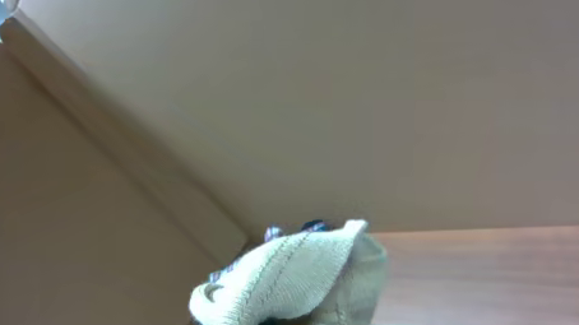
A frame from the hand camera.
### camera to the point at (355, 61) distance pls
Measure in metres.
about 0.532 m

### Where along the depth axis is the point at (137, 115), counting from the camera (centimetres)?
about 93.5 cm

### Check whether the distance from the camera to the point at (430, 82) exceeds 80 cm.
no

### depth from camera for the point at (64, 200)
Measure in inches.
about 34.4 in

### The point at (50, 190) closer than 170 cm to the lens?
yes

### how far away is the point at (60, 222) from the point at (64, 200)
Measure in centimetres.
about 4.9 cm

